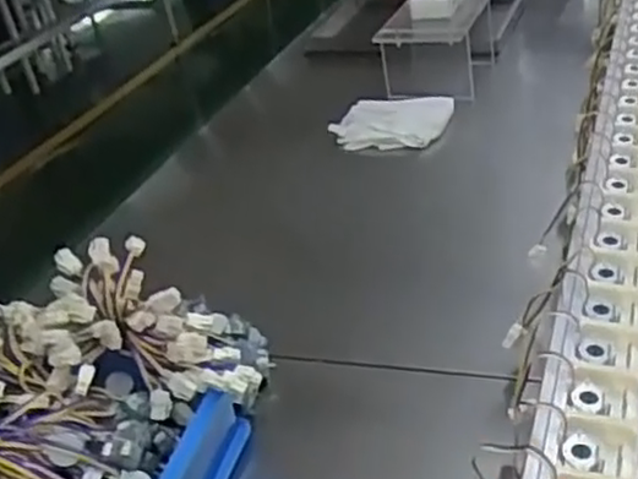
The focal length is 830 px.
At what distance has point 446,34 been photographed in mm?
1342

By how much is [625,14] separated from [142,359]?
34.14 inches

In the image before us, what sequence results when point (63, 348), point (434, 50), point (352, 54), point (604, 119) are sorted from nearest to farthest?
1. point (63, 348)
2. point (604, 119)
3. point (434, 50)
4. point (352, 54)

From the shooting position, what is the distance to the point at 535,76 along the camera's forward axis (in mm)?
1488

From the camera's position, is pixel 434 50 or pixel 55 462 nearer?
pixel 55 462

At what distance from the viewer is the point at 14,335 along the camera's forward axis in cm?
71.8

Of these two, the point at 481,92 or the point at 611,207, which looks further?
the point at 481,92

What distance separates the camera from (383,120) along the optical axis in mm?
1332

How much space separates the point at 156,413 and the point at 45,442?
0.355ft

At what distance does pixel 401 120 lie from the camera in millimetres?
1326

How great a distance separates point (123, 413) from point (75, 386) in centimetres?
4.4

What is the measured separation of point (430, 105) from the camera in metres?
1.36

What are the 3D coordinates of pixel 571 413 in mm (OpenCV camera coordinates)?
(176, 121, 563)

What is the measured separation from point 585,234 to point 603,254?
0.131 feet

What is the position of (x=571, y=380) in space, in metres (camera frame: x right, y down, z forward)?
(0.182, 0.102, 0.583)

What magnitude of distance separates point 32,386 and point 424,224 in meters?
1.07

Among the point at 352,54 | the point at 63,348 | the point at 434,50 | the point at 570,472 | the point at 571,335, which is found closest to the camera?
the point at 570,472

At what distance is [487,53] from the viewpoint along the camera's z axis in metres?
1.54

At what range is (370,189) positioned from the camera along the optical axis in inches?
65.28

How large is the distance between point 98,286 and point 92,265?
0.04 meters

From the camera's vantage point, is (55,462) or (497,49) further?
(497,49)

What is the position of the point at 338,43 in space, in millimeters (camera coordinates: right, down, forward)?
(41, -393, 1663)

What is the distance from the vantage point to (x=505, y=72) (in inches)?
58.81
